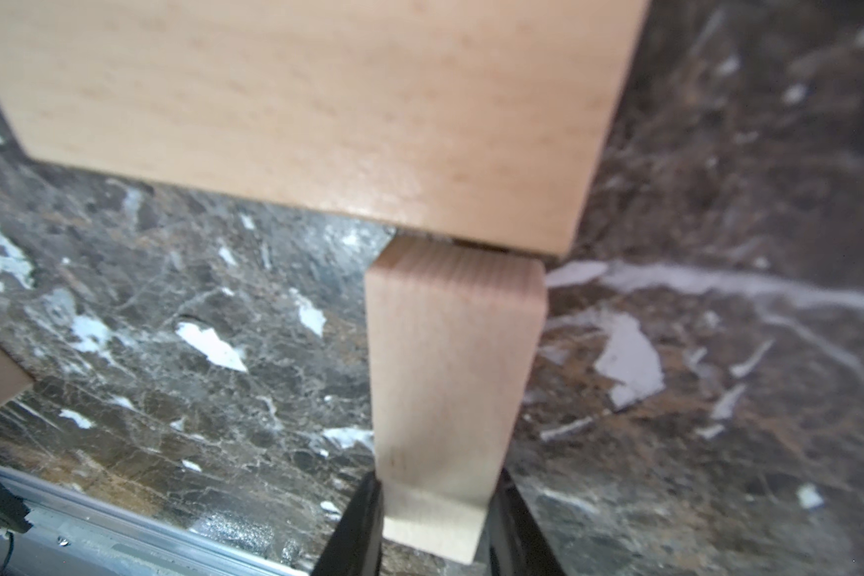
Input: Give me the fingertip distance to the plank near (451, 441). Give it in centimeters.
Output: 3.4 cm
